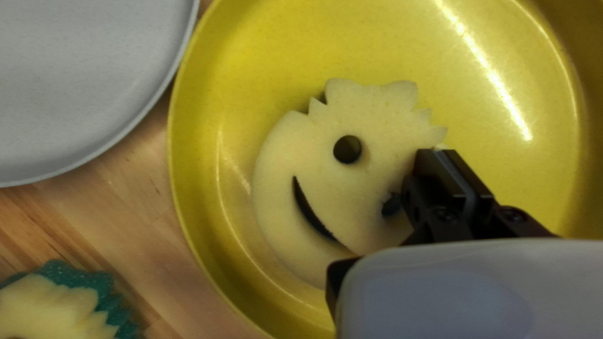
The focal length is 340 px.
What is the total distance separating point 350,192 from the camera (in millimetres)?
158

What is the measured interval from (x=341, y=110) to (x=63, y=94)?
0.155 metres

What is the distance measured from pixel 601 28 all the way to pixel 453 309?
18.6cm

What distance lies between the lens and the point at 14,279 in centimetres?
20.1

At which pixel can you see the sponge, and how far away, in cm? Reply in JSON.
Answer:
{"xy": [355, 194], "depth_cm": 15.8}

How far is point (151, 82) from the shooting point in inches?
7.21

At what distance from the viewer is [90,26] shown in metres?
0.181

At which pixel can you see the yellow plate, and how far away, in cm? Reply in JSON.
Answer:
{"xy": [220, 75], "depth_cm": 18.4}

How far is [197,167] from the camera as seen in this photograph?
188 mm

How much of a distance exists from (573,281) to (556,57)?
0.552ft

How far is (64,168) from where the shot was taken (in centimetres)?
17.2

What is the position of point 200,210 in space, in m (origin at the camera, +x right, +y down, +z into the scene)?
(-0.057, 0.019, 0.190)

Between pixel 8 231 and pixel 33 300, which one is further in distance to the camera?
pixel 8 231

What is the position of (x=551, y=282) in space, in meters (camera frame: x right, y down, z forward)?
(0.051, 0.022, 0.069)

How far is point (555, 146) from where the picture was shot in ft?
0.641

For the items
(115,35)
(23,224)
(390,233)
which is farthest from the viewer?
(23,224)

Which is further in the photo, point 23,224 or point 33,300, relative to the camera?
point 23,224

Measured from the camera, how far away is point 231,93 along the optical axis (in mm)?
188

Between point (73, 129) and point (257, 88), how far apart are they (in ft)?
0.350
